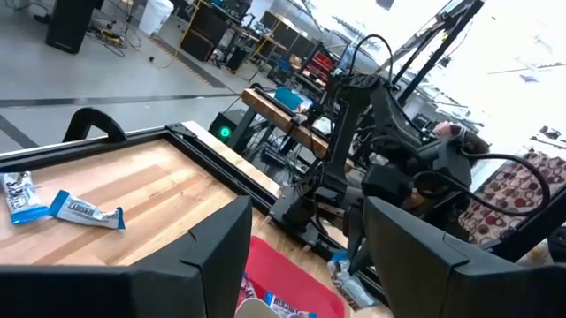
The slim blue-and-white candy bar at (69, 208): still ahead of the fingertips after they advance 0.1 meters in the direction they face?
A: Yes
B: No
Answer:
A: Yes
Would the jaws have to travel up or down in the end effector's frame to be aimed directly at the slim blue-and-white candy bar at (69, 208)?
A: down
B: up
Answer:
A: down
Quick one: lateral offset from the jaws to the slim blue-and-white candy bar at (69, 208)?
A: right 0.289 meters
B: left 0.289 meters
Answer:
B: left 0.289 meters
